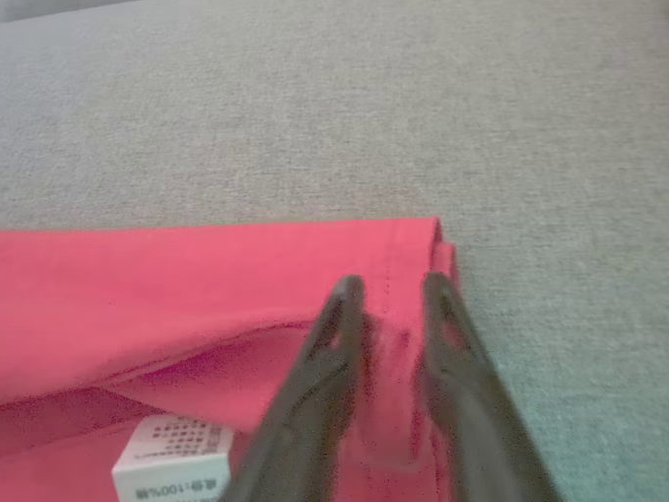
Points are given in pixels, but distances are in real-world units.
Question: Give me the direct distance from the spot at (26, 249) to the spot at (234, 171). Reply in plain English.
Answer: distance from the spot at (26, 249) to the spot at (234, 171) is roughly 8.1 cm

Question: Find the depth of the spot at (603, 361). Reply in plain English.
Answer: Seen from the camera, the spot at (603, 361) lies at a depth of 14.1 cm.

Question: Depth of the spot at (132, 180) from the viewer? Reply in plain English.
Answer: The distance from the camera to the spot at (132, 180) is 22.0 cm.

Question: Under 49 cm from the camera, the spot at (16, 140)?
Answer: yes

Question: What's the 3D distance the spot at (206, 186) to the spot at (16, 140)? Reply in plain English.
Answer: A straight line from the spot at (206, 186) to the spot at (16, 140) would be 12.0 cm long.

